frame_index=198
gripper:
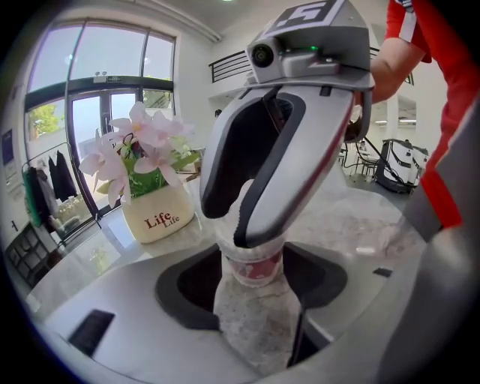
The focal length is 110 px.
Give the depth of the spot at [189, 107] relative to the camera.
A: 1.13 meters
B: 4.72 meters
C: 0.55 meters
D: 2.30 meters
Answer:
D
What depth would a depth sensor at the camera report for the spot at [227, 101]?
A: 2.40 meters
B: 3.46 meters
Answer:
B
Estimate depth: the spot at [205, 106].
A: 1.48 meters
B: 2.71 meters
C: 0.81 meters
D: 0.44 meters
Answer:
B
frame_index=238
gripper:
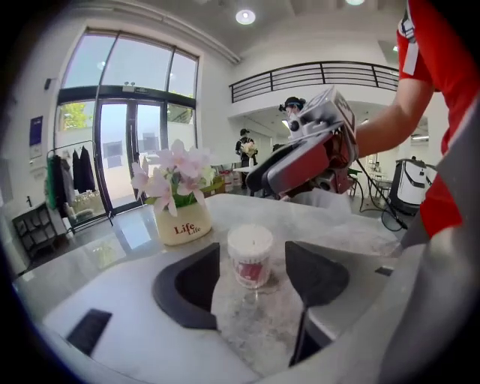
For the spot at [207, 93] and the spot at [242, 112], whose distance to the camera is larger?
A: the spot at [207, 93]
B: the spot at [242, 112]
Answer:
B
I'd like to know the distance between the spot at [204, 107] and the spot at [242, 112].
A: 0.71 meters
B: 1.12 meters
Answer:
B
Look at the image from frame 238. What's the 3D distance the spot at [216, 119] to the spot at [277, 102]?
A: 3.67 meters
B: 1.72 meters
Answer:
B
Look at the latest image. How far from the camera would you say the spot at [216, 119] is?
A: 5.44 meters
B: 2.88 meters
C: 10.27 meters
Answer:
B
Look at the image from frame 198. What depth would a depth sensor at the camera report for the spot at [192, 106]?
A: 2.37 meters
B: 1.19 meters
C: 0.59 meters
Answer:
A
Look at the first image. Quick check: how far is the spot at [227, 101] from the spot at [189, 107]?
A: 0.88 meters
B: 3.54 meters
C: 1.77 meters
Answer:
C
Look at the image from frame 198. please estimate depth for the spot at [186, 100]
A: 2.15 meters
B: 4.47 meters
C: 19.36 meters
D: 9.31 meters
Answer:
A
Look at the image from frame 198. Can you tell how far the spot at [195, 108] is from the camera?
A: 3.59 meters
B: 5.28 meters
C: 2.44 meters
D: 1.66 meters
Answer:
C
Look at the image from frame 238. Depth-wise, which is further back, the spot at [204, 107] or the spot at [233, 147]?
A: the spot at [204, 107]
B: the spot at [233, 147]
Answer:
B
